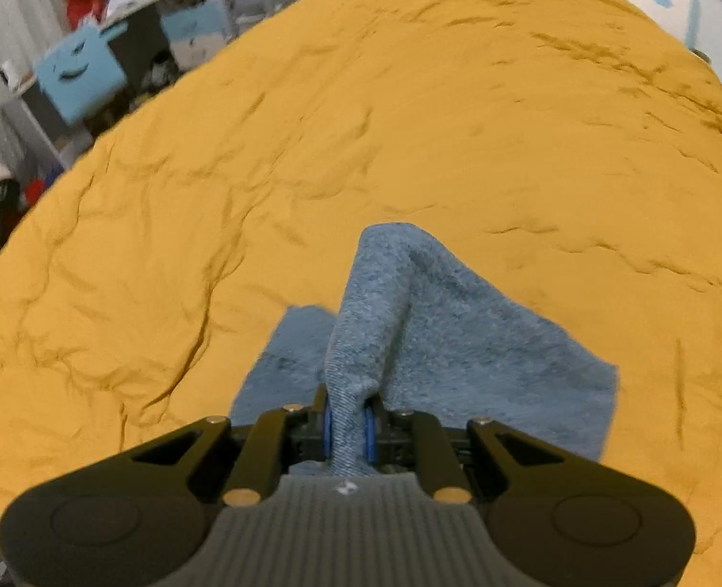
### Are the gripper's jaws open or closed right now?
They are closed, pinching a fold of blue-grey cloth.

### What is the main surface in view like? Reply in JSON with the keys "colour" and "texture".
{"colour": "mustard yellow", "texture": "wrinkled fabric"}

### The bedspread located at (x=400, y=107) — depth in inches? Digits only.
21.3

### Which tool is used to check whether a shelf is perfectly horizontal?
A spirit level

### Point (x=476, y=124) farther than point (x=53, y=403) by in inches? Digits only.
7.3

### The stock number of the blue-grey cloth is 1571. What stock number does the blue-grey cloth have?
The blue-grey cloth's stock number is 1571.

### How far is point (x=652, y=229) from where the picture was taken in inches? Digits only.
14.9

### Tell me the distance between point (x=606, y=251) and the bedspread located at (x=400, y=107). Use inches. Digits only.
15.2

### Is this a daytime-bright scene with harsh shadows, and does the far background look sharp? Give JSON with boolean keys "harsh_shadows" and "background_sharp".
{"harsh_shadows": false, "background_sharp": false}

